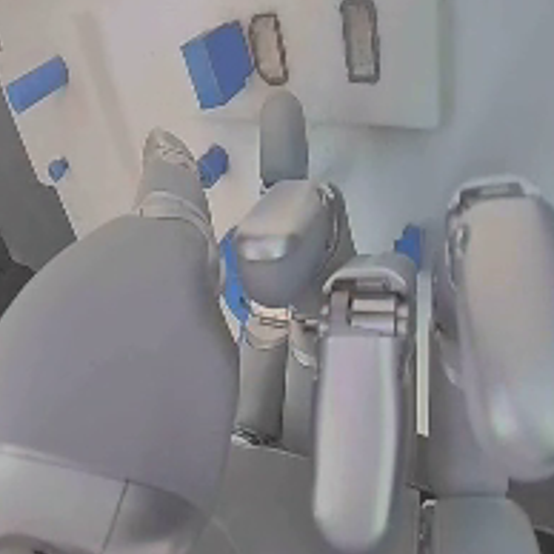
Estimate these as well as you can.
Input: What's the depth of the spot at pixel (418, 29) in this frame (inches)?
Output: Approximately 4.2 in.
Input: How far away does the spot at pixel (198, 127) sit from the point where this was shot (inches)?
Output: I'd say 7.4 in.
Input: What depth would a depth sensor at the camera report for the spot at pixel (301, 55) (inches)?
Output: It's about 5.2 in away.
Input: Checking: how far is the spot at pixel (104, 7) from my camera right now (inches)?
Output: Depth: 6.7 in.
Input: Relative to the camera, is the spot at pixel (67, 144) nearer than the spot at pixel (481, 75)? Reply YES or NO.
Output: NO
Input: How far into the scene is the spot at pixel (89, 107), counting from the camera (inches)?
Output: 8.1 in.
